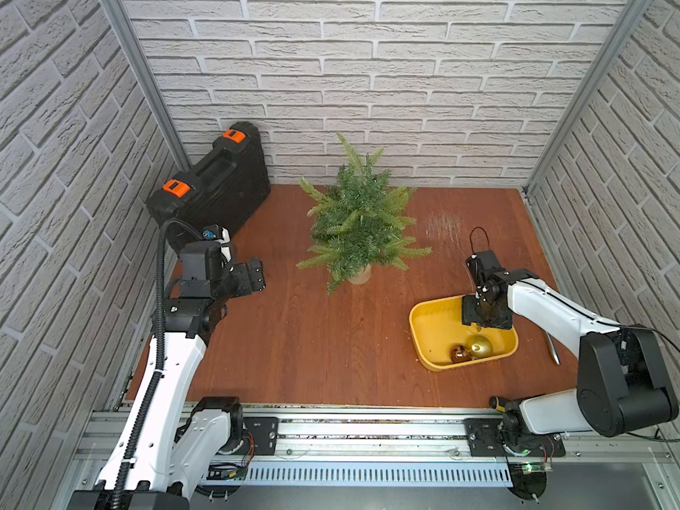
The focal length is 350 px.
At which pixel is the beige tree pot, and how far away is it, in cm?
(364, 274), 96.7 cm
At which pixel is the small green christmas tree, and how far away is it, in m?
(359, 224), 0.841 m
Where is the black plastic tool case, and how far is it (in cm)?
(230, 181), 95.5 cm
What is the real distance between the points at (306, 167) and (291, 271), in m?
0.380
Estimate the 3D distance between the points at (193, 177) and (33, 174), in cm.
30.3
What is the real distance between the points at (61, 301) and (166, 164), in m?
0.528
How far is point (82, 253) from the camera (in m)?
0.736
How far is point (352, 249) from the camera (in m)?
0.794
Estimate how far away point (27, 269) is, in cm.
60.6
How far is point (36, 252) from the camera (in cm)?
62.4
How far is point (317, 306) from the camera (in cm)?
95.1
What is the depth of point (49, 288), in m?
0.656
